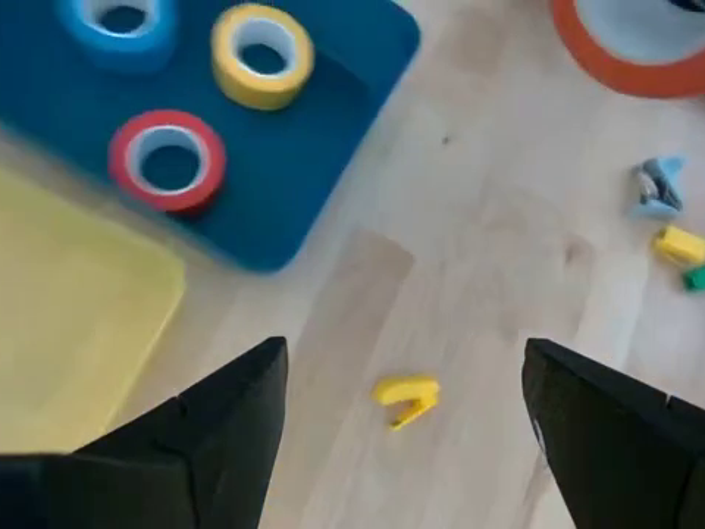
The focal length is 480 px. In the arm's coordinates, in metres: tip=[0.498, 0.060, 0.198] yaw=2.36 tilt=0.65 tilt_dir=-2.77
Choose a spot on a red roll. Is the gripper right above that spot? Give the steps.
Red roll: at (159, 130)
Where the gripper would land: (281, 374)
Offset right in the image ≈ -0.081 m
Offset up in the image ≈ 0.140 m
Image right, in the arm's axes = (cos(yaw), sin(yaw)) = (cos(2.36), sin(2.36)) = (-0.710, 0.704)
Image up, in the arm's axes = (-sin(yaw), cos(yaw)) = (-0.704, -0.710)
Move = offset right · image right + offset up · image up = -0.081 · (-0.710, 0.704) + 0.140 · (-0.704, -0.710) = (-0.041, -0.156) m
New position = tip + move = (0.498, 0.060) + (-0.041, -0.156) = (0.457, -0.096) m
Length of the move = √((-0.041)² + (-0.156)²) = 0.161 m
Lined up (within 0.02 m)? 0.161 ≥ 0.02, so no
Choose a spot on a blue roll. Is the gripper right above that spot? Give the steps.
Blue roll: at (134, 52)
Where the gripper would land: (281, 374)
Offset right in the image ≈ -0.099 m
Offset up in the image ≈ 0.185 m
Image right, in the arm's axes = (cos(yaw), sin(yaw)) = (cos(2.36), sin(2.36)) = (-0.710, 0.704)
Image up, in the arm's axes = (-sin(yaw), cos(yaw)) = (-0.704, -0.710)
Move = offset right · image right + offset up · image up = -0.099 · (-0.710, 0.704) + 0.185 · (-0.704, -0.710) = (-0.060, -0.201) m
New position = tip + move = (0.498, 0.060) + (-0.060, -0.201) = (0.438, -0.141) m
Length of the move = √((-0.060)² + (-0.201)²) = 0.210 m
Lined up (within 0.02 m)? 0.210 ≥ 0.02, so no
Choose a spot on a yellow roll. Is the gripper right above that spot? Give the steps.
Yellow roll: at (251, 24)
Where the gripper would land: (281, 374)
Offset right in the image ≈ -0.032 m
Offset up in the image ≈ 0.214 m
Image right, in the arm's axes = (cos(yaw), sin(yaw)) = (cos(2.36), sin(2.36)) = (-0.710, 0.704)
Image up, in the arm's axes = (-sin(yaw), cos(yaw)) = (-0.704, -0.710)
Move = offset right · image right + offset up · image up = -0.032 · (-0.710, 0.704) + 0.214 · (-0.704, -0.710) = (-0.128, -0.174) m
New position = tip + move = (0.498, 0.060) + (-0.128, -0.174) = (0.370, -0.114) m
Length of the move = √((-0.128)² + (-0.174)²) = 0.216 m
Lined up (within 0.02 m)? 0.216 ≥ 0.02, so no
